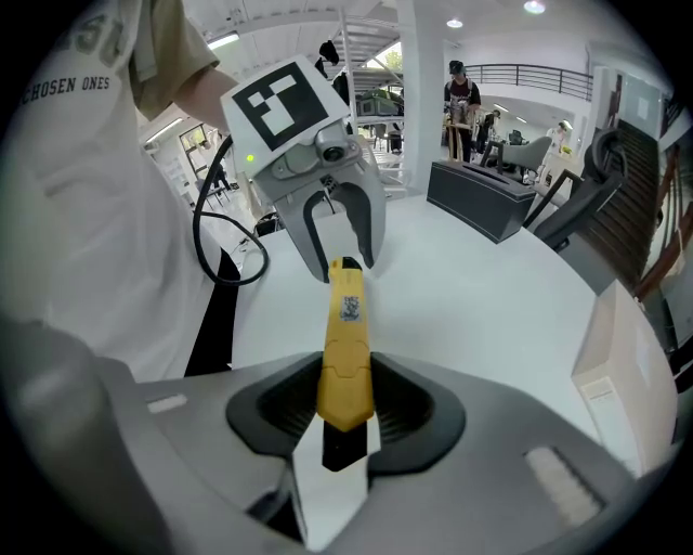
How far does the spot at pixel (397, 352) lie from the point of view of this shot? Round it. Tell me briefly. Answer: The spot at pixel (397, 352) is at a depth of 15 cm.
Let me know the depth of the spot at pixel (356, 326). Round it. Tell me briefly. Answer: Looking through the camera, the spot at pixel (356, 326) is about 11 cm away.
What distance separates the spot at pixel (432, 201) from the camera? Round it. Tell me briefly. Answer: Looking through the camera, the spot at pixel (432, 201) is about 34 cm away.
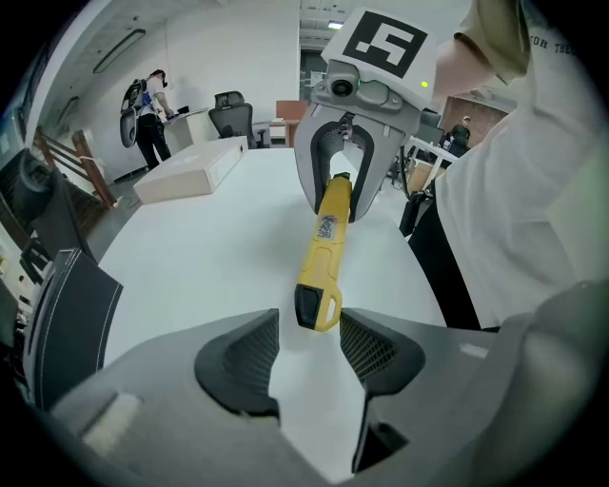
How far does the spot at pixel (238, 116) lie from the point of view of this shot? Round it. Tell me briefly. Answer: The spot at pixel (238, 116) is at a depth of 120 cm.
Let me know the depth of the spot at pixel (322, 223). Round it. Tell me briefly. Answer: Looking through the camera, the spot at pixel (322, 223) is about 12 cm away.
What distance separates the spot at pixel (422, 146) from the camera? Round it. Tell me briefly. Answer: Looking through the camera, the spot at pixel (422, 146) is about 153 cm away.
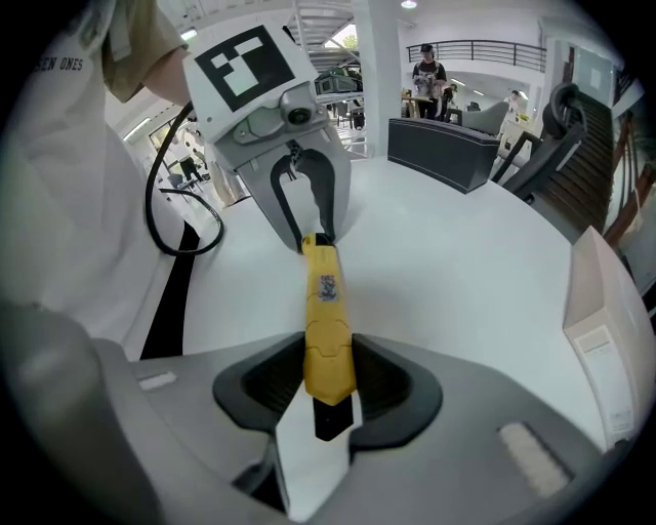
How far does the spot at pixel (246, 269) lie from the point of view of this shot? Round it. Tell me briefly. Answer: The spot at pixel (246, 269) is at a depth of 17 cm.
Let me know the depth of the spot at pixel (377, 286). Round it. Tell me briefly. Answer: Looking through the camera, the spot at pixel (377, 286) is about 13 cm away.
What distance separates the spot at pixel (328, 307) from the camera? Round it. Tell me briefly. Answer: Looking through the camera, the spot at pixel (328, 307) is about 11 cm away.
